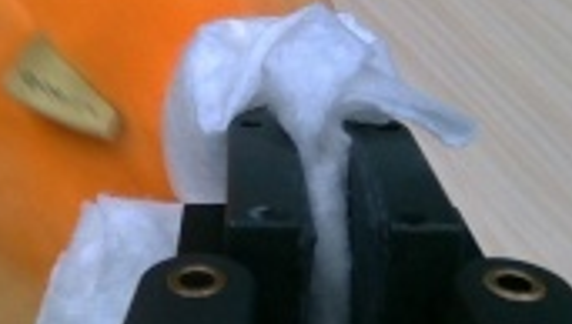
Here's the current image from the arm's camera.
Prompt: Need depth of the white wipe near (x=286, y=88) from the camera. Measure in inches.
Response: 3.8 in

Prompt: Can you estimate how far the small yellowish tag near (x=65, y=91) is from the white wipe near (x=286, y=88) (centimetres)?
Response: 3.6 cm

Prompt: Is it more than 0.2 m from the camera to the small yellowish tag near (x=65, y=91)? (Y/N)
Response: N

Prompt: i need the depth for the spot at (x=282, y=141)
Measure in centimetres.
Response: 9.2 cm

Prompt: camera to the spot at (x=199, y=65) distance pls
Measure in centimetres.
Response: 10.0 cm

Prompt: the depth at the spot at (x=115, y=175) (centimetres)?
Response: 11.1 cm

